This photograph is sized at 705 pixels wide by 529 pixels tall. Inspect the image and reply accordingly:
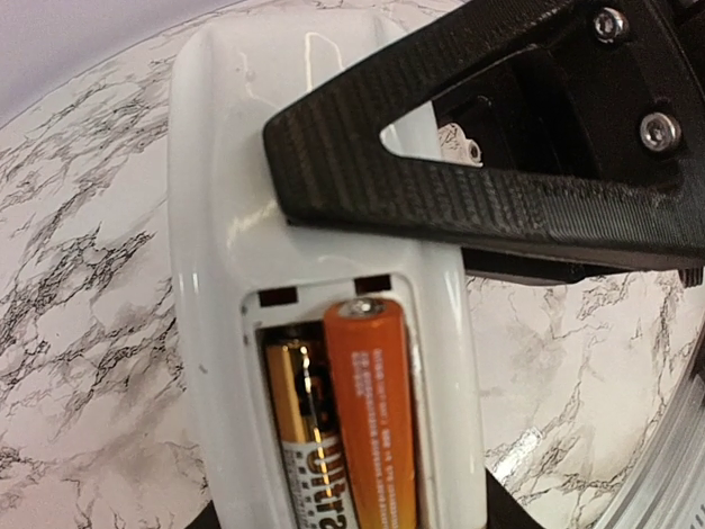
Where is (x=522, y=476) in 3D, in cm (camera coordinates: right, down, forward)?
(11.2, 13.9, 20.7)

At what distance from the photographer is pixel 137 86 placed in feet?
1.167

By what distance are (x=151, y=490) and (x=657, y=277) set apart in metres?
0.453

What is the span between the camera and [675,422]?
22.2cm

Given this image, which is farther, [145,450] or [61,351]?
[61,351]

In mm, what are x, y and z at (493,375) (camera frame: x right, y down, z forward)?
(95, 75, 238)

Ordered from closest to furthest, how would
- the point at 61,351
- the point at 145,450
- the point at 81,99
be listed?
the point at 145,450 < the point at 61,351 < the point at 81,99

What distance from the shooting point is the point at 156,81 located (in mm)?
359

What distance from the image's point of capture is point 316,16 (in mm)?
60

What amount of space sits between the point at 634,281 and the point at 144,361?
0.406 meters

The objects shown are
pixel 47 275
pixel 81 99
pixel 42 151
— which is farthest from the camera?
pixel 81 99

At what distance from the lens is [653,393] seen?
9.22 inches

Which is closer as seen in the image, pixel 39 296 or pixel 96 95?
pixel 39 296

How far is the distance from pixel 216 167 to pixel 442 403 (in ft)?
0.164

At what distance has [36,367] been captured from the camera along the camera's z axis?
0.213 meters

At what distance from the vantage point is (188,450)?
20.3 cm

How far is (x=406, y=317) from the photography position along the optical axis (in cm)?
5.4

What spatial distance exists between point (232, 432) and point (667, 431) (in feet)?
1.132

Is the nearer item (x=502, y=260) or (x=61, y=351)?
(x=502, y=260)

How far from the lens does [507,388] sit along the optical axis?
23.4 centimetres

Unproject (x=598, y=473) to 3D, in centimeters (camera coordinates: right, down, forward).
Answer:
(17.8, 15.0, 20.6)

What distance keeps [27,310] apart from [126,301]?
103mm
